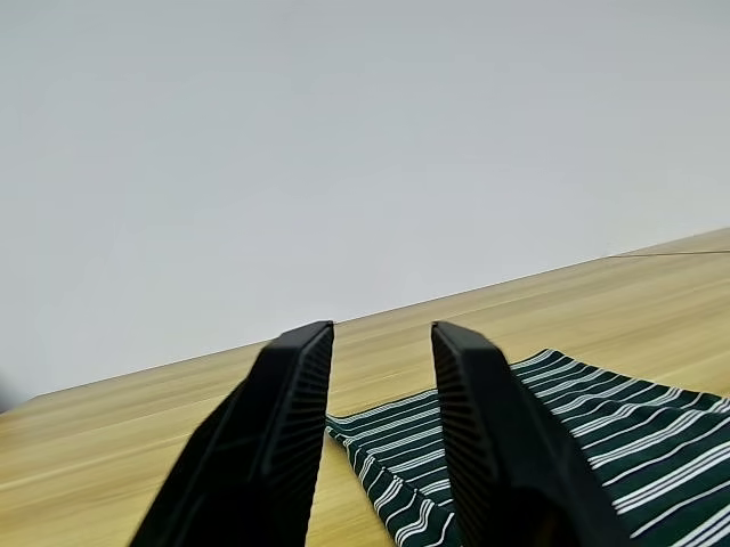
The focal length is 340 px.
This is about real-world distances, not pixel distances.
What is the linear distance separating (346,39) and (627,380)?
2.215ft

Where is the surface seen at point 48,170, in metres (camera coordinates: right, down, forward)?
(-0.572, -0.221, 0.604)

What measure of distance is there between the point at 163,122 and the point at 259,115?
167mm

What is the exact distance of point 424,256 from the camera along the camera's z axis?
73.4 centimetres

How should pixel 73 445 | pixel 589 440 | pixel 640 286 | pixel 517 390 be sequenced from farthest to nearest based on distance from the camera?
pixel 640 286, pixel 73 445, pixel 589 440, pixel 517 390

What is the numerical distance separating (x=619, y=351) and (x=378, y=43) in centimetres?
63.1

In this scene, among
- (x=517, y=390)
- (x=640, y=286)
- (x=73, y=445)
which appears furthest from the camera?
(x=640, y=286)

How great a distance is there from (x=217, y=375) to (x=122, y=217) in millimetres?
347

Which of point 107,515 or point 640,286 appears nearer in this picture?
point 107,515

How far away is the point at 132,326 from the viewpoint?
0.671 meters

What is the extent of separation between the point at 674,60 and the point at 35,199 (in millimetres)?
1279

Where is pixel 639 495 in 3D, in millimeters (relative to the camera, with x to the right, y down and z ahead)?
(162, 122, 208)

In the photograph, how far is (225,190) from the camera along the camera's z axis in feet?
2.142

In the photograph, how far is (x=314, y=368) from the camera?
7.6cm

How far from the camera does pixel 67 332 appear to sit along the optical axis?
65.2cm

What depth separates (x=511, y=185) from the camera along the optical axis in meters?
0.721

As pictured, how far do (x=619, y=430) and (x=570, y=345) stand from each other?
0.601 feet

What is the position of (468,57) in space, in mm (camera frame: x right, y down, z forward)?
(181, -450, 655)

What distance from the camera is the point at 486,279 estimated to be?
30.00 inches

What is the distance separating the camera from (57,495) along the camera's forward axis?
0.323 m

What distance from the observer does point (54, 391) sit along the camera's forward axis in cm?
65.4

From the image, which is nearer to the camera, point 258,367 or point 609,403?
point 258,367

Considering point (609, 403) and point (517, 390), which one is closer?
point (517, 390)
